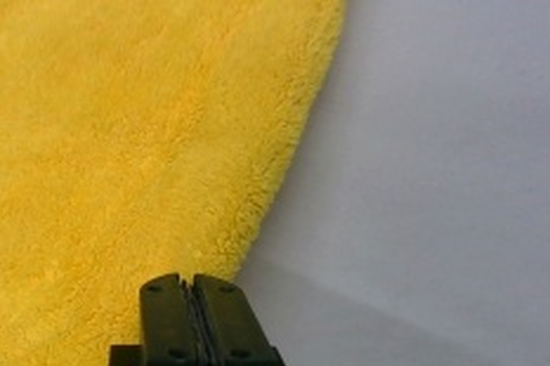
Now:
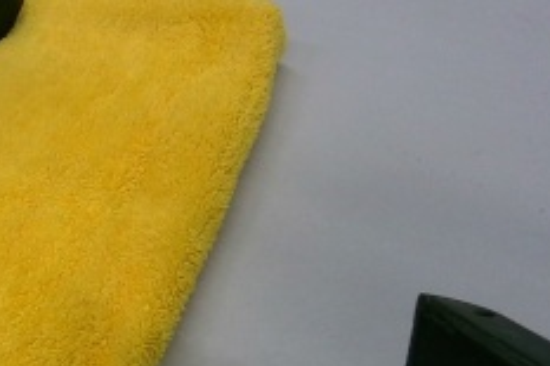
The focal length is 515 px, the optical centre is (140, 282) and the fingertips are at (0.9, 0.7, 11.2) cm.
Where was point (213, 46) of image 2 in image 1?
out of view
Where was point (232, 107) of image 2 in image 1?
[298, 32]
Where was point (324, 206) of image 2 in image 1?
[420, 137]
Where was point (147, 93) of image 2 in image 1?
[199, 31]
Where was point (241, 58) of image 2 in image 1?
out of view
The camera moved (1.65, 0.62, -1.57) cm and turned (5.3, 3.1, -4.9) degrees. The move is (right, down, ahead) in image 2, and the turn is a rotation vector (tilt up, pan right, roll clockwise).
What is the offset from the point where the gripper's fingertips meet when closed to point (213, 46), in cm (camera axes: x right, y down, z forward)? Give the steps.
Match in image 1: out of view, so can't triangulate
Estimated depth ≈ 18.4 cm
Right of the camera = (x - centre x) * depth / focal length = (213 - 140) * 18.4 / 515 = 2.6 cm
Down from the camera = (y - centre y) * depth / focal length = (46 - 282) * 18.4 / 515 = -8.4 cm
From the fingertips = (right, down, depth) - fingertips = (2.6, -8.4, 18.4) - (0.9, 0.7, 11.2) = (1.7, -9.1, 7.2) cm
Would closing now pinch that exact spot? no
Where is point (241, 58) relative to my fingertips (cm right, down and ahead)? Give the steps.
Match in image 1: out of view, so can't triangulate
Estimated depth ≈ 17.7 cm
Right of the camera = (x - centre x) * depth / focal length = (241 - 140) * 17.7 / 515 = 3.5 cm
Down from the camera = (y - centre y) * depth / focal length = (58 - 282) * 17.7 / 515 = -7.7 cm
From the fingertips = (right, down, depth) - fingertips = (3.5, -7.7, 17.7) - (0.9, 0.7, 11.2) = (2.6, -8.4, 6.5) cm
Would closing now pinch that exact spot? no
